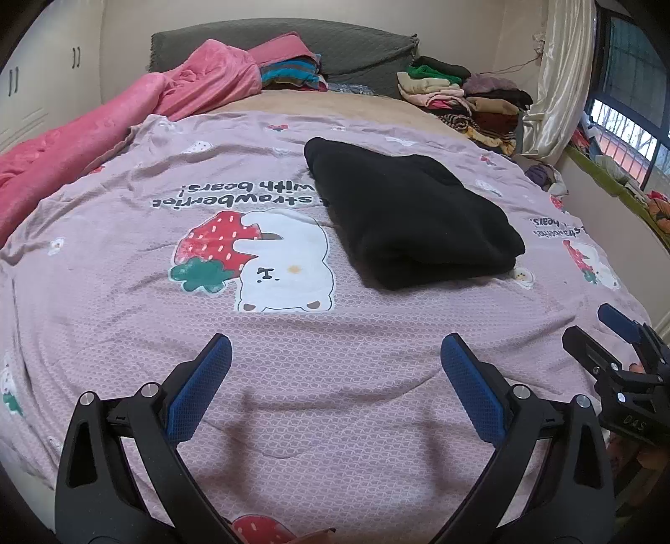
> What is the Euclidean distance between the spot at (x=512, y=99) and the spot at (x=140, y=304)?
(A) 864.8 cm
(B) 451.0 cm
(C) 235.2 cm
(C) 235.2 cm
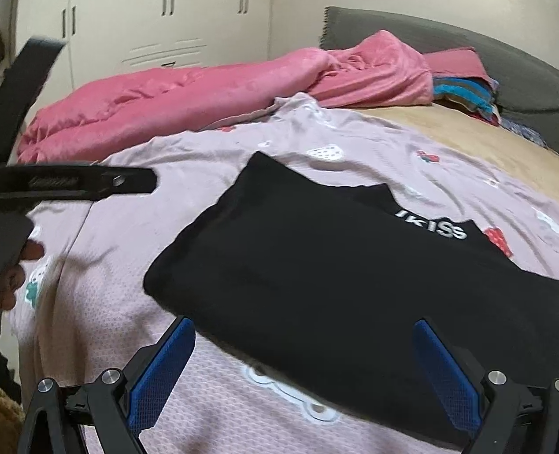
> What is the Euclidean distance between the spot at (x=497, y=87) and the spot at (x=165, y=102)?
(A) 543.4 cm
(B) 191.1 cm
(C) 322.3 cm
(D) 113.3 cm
(B) 191.1 cm
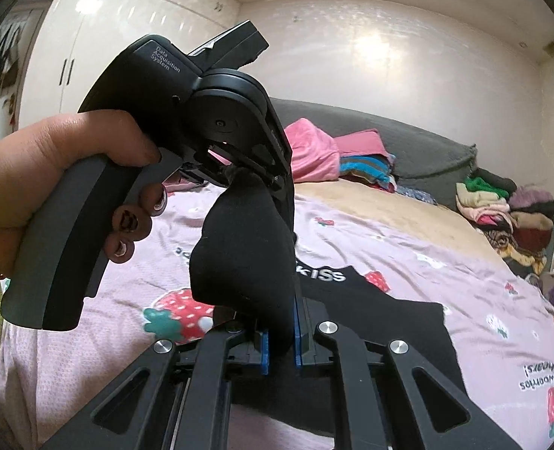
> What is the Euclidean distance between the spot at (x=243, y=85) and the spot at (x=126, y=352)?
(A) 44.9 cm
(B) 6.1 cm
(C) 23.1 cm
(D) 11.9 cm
(C) 23.1 cm
